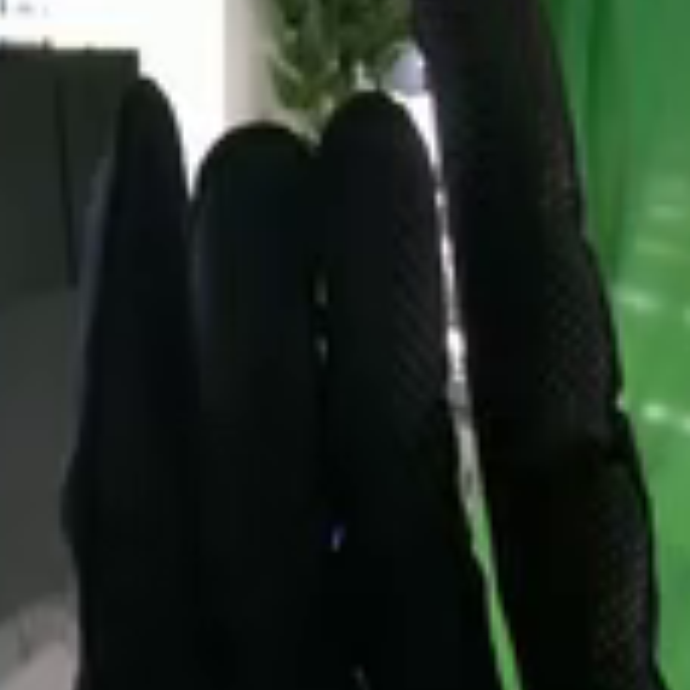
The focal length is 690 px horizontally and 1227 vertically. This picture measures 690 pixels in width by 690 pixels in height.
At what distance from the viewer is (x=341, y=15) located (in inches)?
101.82

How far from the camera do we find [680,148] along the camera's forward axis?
4.103 ft

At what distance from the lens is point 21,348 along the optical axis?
76.0 centimetres

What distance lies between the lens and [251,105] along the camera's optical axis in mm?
2809

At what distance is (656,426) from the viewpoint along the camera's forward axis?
133.5cm

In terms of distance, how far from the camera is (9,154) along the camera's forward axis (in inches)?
28.91

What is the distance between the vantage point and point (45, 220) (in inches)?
30.26

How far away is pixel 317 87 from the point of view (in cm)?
271.6

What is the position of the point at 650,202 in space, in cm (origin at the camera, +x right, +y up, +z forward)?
(59.8, 15.7, 129.8)

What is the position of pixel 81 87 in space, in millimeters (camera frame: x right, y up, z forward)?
(-290, 160, 790)

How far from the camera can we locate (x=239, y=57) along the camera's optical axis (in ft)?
8.937
